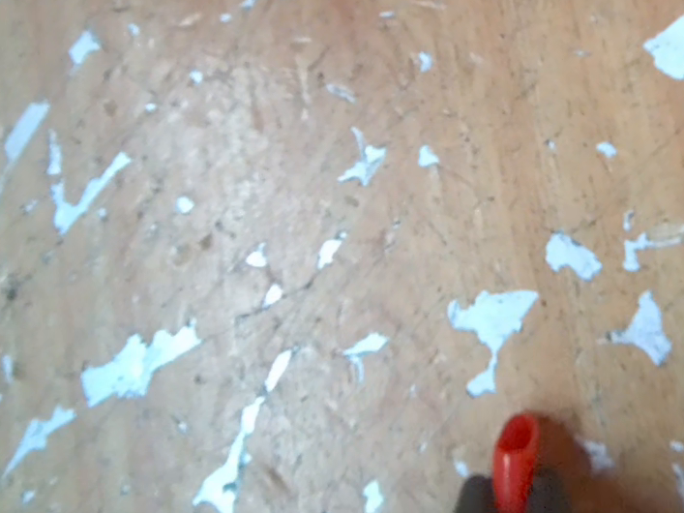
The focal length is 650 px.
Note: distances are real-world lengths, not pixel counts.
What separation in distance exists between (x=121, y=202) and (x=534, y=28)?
0.247ft

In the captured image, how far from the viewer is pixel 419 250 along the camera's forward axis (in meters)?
0.11

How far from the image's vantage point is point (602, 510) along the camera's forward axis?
100 millimetres

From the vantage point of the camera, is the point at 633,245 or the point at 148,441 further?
the point at 148,441

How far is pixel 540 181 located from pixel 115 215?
0.07 metres

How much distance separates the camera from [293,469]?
0.12m

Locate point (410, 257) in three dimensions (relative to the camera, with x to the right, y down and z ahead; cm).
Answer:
(1.2, 0.0, 10.8)

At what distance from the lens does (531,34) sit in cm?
9.9

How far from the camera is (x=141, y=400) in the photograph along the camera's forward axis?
12.5 cm

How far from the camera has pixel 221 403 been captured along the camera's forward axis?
0.12 meters

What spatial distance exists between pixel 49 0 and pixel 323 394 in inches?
3.18

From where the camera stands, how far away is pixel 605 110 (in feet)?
0.31

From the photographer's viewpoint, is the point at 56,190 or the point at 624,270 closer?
the point at 624,270

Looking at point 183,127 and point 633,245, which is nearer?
point 633,245

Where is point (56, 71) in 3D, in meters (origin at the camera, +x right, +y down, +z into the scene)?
(-0.048, -0.032, 0.127)

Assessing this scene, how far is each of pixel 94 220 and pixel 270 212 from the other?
0.03 metres

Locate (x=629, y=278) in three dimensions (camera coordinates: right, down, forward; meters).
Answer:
(0.045, 0.004, 0.096)

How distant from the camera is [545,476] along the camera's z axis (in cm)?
9.2

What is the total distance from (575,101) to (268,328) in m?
0.06

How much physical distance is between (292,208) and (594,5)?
5.9 cm

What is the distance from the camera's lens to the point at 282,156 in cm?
11.4
